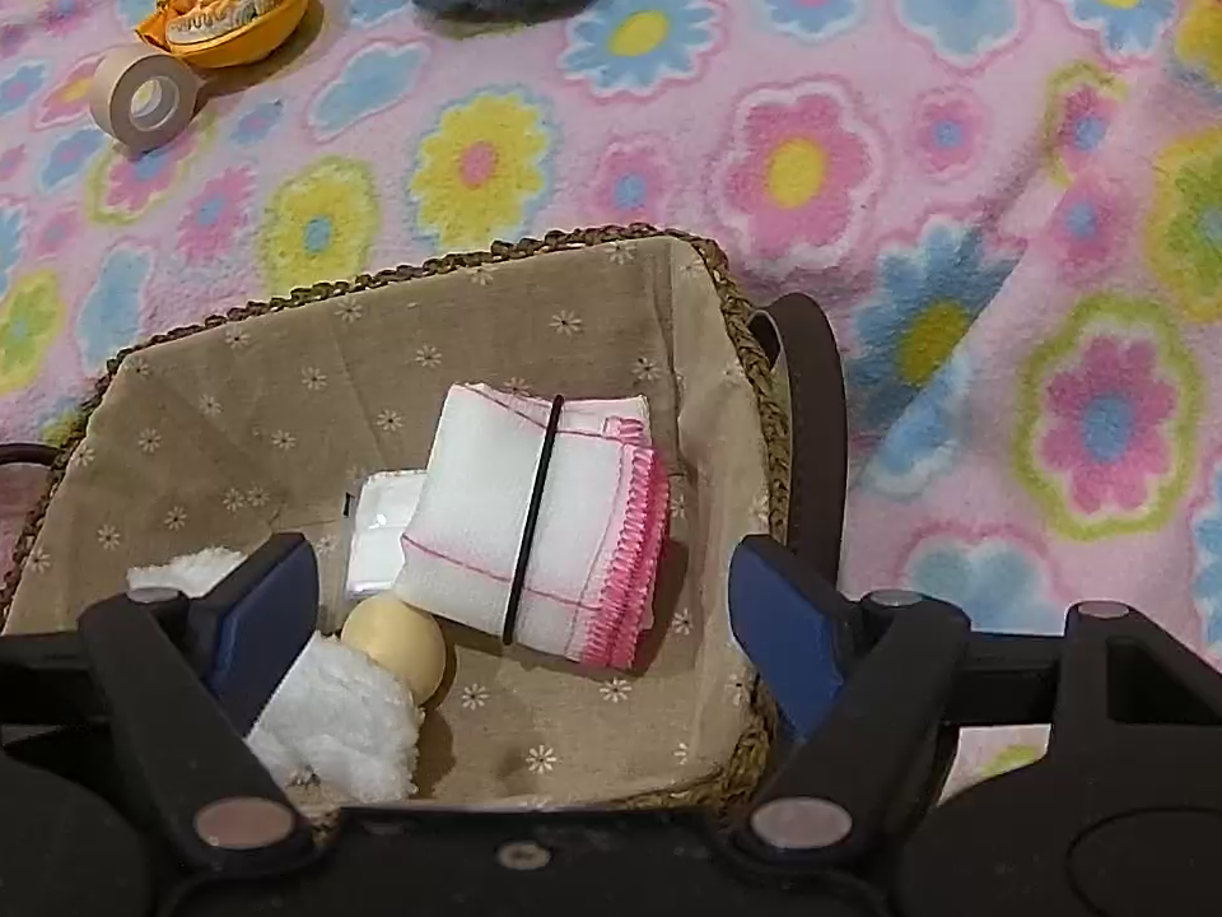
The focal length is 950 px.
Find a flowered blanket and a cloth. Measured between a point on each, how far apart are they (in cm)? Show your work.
Flowered blanket: pixel (1073, 52), depth ~ 27.7 cm
Cloth: pixel (600, 529), depth ~ 26.3 cm
Gap across the image ~ 22.3 cm
Depth gap = 27.7 - 26.3 = 1.4 cm
Distance = sqrt(gap across the image**2 + depth gap**2) = sqrt(22.3**2 + 1.4**2) = 22.3 cm
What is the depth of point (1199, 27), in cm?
21.0
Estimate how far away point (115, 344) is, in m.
0.359
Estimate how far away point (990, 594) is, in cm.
24.6
